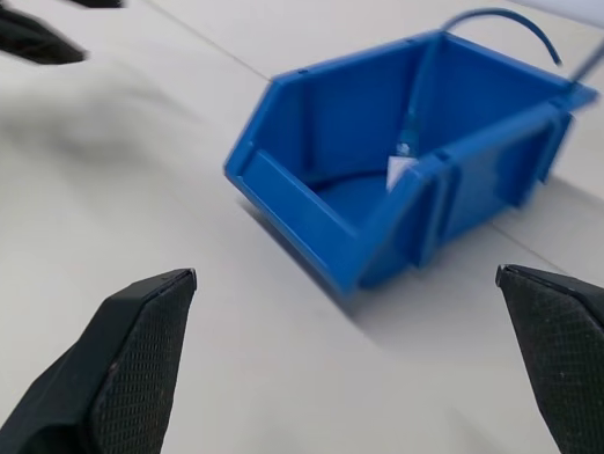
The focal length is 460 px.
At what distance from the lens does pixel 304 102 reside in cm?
27.5

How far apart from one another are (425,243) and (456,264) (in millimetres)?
38

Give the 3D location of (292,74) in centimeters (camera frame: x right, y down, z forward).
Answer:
(-0.6, -8.9, 26.8)

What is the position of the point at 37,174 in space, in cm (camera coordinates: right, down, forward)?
(-19.1, -3.8, 32.8)

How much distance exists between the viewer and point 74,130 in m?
0.372

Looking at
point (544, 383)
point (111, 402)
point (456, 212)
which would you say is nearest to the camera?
point (111, 402)

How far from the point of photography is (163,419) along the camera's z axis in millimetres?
81

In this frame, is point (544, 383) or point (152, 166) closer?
point (544, 383)

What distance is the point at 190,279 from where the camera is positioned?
3.91 inches

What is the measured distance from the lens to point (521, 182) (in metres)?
0.271

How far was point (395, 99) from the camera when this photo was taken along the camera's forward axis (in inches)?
12.02

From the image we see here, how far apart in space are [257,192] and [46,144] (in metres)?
0.205

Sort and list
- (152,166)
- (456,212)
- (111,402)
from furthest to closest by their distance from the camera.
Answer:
(152,166) > (456,212) > (111,402)

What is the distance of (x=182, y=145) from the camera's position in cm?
35.7

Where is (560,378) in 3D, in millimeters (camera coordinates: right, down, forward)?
(45, 26, 77)

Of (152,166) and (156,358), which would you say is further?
(152,166)

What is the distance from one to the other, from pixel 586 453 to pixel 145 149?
0.341 metres

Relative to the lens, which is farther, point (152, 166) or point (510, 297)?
point (152, 166)

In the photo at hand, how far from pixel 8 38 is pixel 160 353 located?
30.0 cm

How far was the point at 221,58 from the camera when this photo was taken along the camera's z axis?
19.10 inches

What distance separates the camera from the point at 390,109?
1.009ft

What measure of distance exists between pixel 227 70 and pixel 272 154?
227 millimetres

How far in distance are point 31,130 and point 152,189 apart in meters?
0.137
